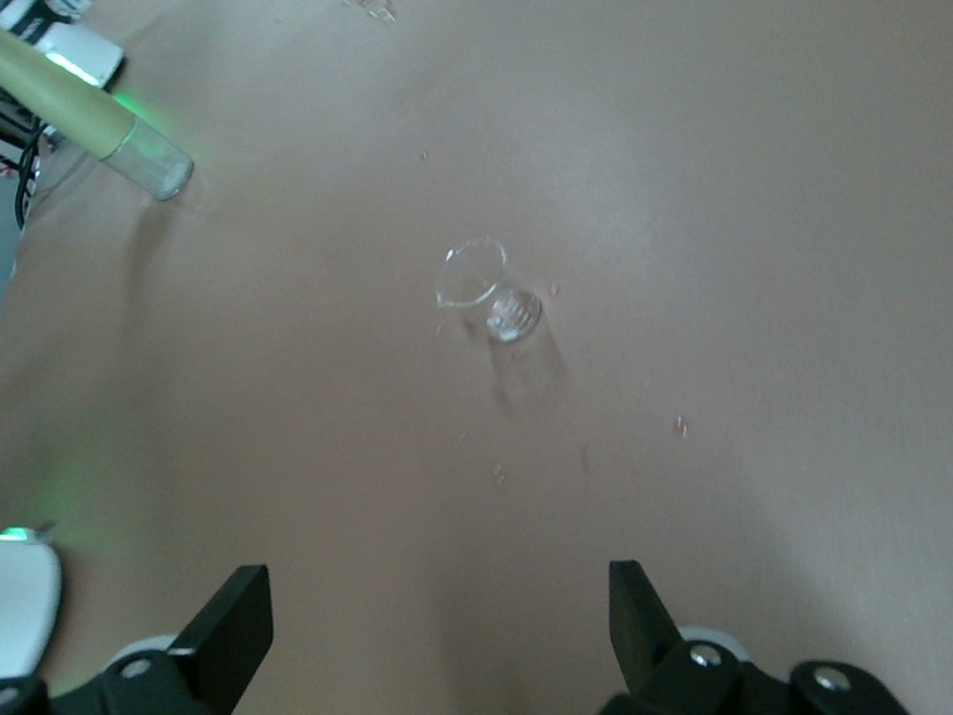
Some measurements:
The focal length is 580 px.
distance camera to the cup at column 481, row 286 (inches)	16.7
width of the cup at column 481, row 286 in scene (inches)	2.0
